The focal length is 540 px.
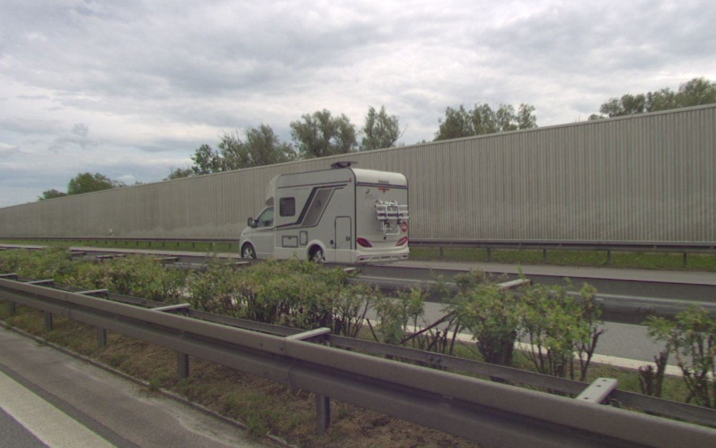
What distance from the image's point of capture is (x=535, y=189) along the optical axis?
717 inches

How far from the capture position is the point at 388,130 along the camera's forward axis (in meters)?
61.3

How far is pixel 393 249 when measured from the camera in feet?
40.8

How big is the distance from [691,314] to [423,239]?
8788mm

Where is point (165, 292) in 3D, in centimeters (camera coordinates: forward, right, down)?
(1037, -360, 125)

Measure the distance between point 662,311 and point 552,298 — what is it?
2.08 ft

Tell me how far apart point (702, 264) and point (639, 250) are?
1.54 m

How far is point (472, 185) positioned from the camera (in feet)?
42.7

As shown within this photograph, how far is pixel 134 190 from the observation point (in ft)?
137

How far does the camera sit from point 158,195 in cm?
3863

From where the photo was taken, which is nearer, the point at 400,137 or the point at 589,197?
the point at 589,197

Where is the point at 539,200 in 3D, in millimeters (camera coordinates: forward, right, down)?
(18183, 6294, -781)

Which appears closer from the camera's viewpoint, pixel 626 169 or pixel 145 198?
pixel 626 169

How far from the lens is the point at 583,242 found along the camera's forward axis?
1528 centimetres

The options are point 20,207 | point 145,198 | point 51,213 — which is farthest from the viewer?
point 20,207

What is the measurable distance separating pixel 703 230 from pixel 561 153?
485 cm

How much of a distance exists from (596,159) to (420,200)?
320 inches

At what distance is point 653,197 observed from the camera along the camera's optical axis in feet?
51.4

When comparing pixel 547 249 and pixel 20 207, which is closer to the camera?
pixel 547 249

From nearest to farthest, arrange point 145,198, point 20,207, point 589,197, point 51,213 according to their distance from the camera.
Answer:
point 589,197 → point 145,198 → point 51,213 → point 20,207

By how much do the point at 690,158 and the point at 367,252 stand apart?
32.5 feet

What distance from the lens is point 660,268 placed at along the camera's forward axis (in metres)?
14.0

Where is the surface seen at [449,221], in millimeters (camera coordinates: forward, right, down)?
(12281, 2143, -63)
